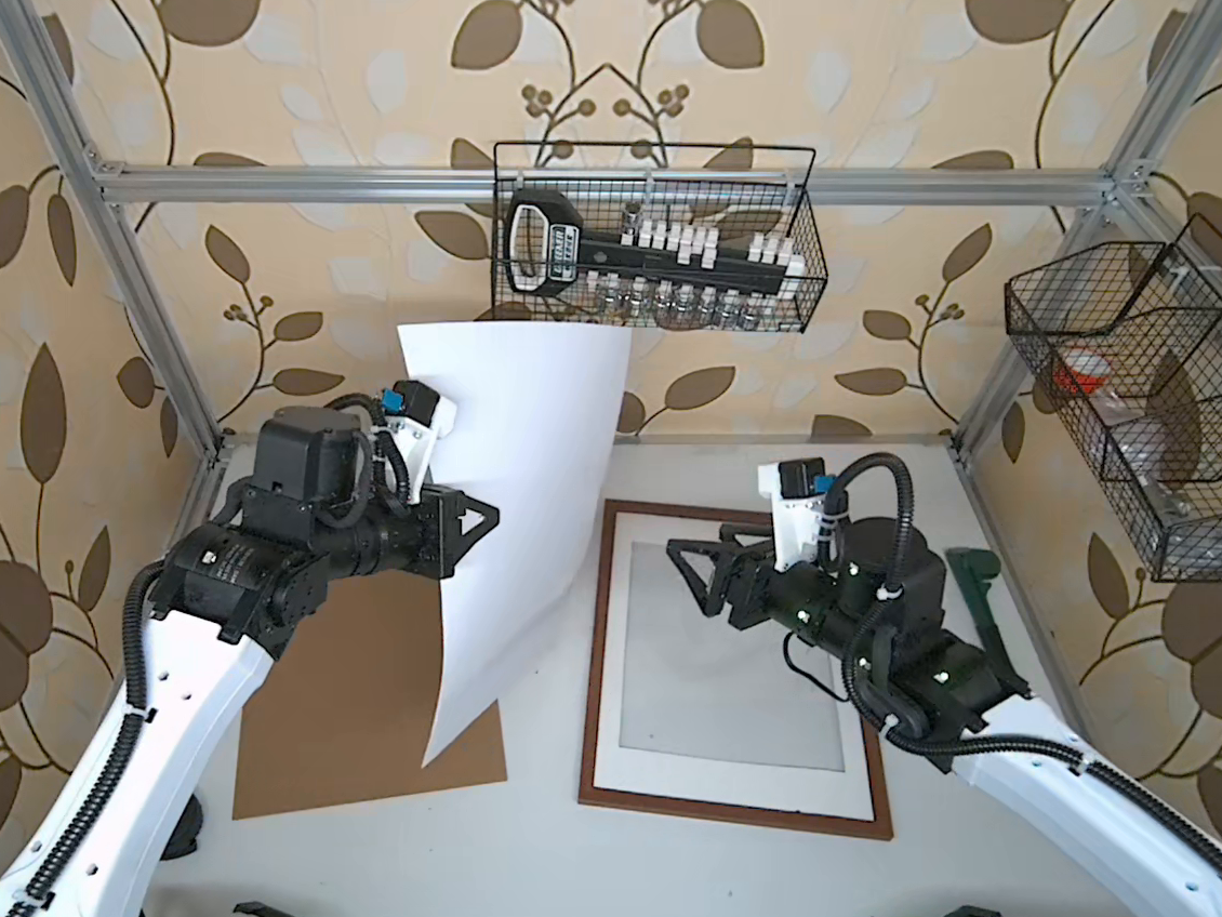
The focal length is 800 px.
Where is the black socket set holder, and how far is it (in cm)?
(548, 246), 86.2 cm
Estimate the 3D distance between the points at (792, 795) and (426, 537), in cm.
53.9
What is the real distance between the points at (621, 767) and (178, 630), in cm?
58.9
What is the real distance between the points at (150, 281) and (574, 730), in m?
0.80
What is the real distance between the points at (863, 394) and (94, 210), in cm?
106.5
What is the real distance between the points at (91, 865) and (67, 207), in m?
0.82
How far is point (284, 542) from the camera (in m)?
0.52
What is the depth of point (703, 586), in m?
0.70
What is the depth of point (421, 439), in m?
0.61
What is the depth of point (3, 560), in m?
0.82
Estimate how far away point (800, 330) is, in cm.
91.1
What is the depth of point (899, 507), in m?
0.53
